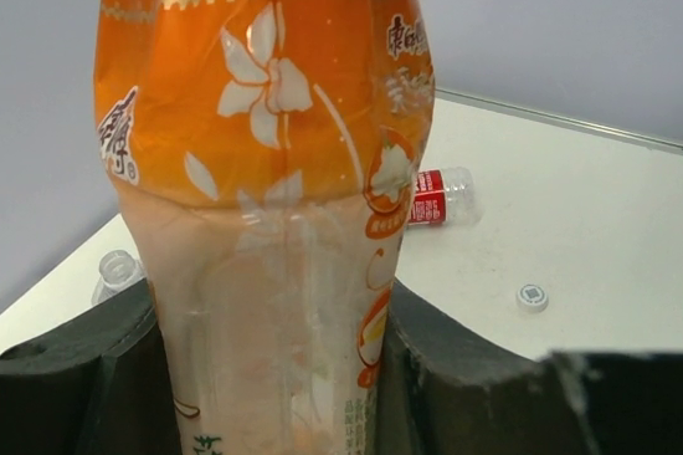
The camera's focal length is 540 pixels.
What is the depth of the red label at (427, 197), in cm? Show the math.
Actual size ≈ 6.1 cm
Edges: (427, 172), (427, 224)
Size in pixels = 224 - 172 = 52 px
Distance from the camera = focal length × actual size / size in pixels = 540 × 6.1 / 52 = 63.3 cm
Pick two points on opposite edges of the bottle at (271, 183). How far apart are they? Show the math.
Actual size ≈ 4.2 cm
Edges: (113, 183), (412, 183)
Size in pixels = 412 - 113 = 299 px
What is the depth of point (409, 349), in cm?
7.6
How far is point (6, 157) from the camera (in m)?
0.623
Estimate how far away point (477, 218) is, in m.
0.655
